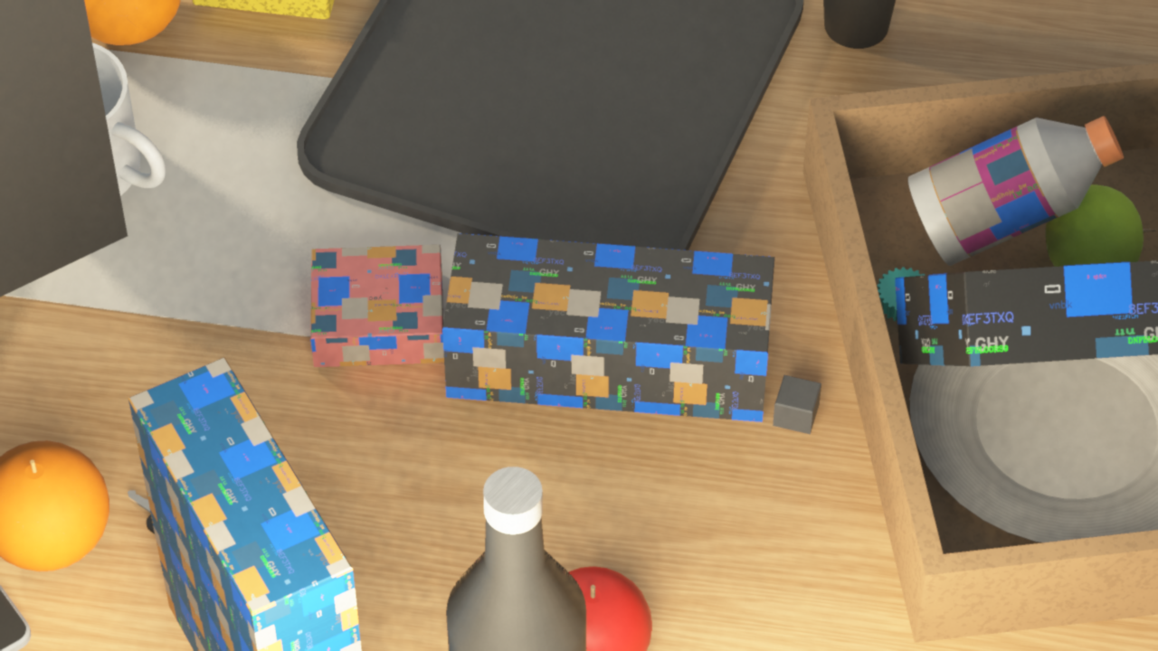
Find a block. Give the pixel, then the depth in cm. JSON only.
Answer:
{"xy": [797, 404], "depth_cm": 192.8}

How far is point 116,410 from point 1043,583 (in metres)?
0.60

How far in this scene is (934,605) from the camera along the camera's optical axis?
1818mm

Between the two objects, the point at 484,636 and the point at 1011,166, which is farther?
the point at 1011,166

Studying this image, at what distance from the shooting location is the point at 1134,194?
2.06 metres

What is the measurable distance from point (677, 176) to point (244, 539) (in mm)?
546

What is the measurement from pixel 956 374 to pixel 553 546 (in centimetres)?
28.7

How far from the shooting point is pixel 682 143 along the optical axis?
2.09 m

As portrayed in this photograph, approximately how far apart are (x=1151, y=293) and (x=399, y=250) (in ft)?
1.63

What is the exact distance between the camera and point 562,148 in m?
2.09

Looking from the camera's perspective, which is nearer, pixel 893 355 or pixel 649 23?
pixel 893 355

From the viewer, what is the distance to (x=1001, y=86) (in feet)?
6.65

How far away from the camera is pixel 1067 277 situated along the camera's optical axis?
1790 mm

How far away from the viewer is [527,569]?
5.200ft

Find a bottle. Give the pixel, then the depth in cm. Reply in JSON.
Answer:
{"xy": [1010, 183], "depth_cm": 193.8}

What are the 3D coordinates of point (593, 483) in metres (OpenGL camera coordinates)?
(0.009, -0.100, -1.921)

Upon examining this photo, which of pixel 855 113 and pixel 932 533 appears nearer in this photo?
pixel 932 533

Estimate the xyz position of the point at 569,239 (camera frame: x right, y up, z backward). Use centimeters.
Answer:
(-0.6, 5.8, -203.7)

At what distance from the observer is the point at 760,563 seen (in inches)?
74.17
